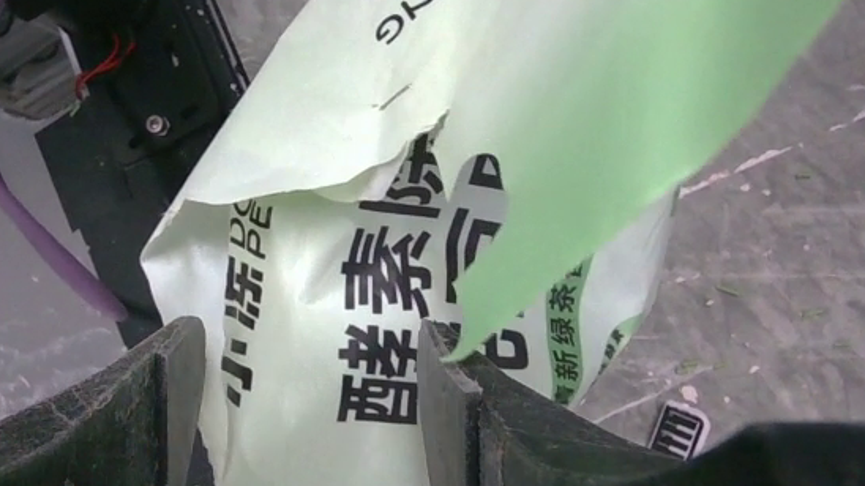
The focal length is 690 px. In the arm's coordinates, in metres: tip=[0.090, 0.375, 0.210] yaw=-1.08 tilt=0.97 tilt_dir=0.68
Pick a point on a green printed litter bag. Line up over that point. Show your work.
Green printed litter bag: at (557, 24)
Going straight down, the gripper lands at: (328, 333)
Error right in the image ≈ 0.051 m
Error up in the image ≈ 0.051 m
Image right, in the arm's axes = (cos(yaw), sin(yaw)) = (cos(-1.08), sin(-1.08)) = (0.471, -0.882)
Image up, in the arm's axes = (-sin(yaw), cos(yaw)) = (0.882, 0.471)
Move = error right * image right + error up * image up = 0.051 * (0.471, -0.882) + 0.051 * (0.882, 0.471) = (0.069, -0.021) m
Target = tip + move = (0.090, 0.375) + (0.069, -0.021) = (0.159, 0.354) m
Length of the move = sqrt(0.069^2 + (-0.021)^2) = 0.072 m
Lined up already (within 0.02 m)? 0.072 >= 0.02, so no
